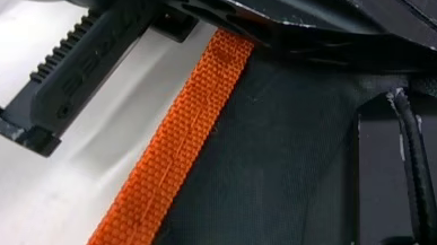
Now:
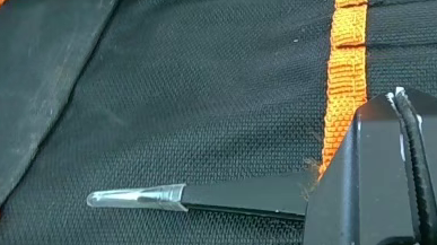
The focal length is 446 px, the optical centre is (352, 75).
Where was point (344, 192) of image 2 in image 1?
on the gripper
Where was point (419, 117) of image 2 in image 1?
on the gripper
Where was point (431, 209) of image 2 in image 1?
on the gripper
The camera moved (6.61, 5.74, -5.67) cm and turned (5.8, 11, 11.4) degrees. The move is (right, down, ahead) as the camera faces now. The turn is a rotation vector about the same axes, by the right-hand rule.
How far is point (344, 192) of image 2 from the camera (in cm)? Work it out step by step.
Same point in image 1: it moves with the camera, so can't triangulate
Depth by eye ≈ 6.5 cm
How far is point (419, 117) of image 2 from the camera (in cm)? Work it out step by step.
Same point in image 1: it moves with the camera, so can't triangulate
Depth by eye ≈ 7.5 cm
